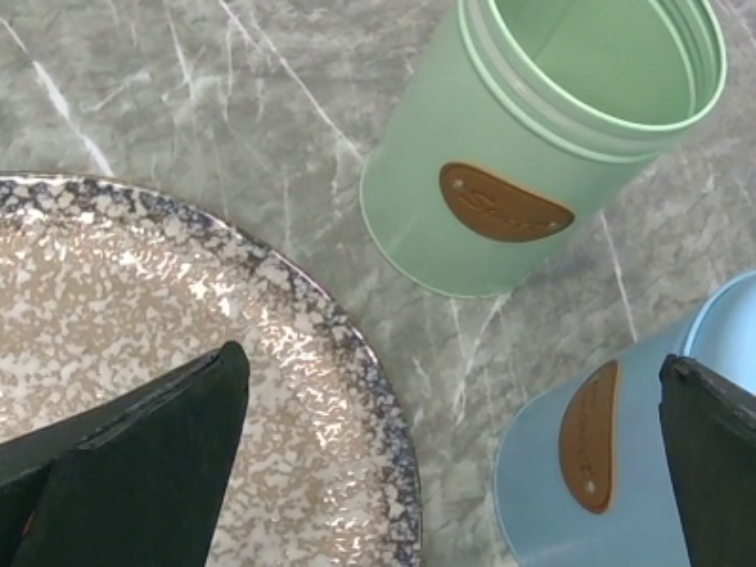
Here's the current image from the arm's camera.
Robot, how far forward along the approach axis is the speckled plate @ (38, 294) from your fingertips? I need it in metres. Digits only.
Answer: 0.097
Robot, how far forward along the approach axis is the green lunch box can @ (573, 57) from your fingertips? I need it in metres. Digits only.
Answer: 0.226
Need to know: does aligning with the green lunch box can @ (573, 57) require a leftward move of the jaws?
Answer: no
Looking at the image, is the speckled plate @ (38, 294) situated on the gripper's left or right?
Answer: left
